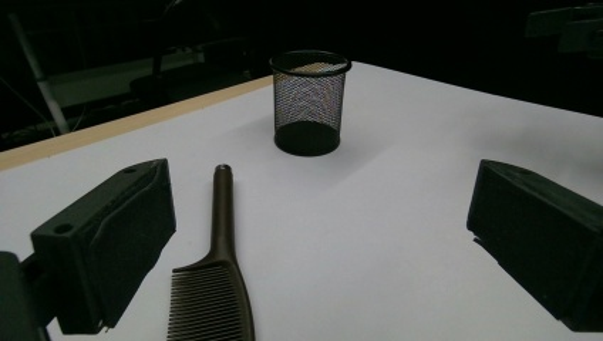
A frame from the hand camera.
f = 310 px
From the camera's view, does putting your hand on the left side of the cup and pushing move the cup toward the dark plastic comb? no
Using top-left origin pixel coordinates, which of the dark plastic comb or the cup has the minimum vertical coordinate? the cup
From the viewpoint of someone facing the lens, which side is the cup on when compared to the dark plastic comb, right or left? left
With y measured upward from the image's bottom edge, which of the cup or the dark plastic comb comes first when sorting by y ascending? the dark plastic comb
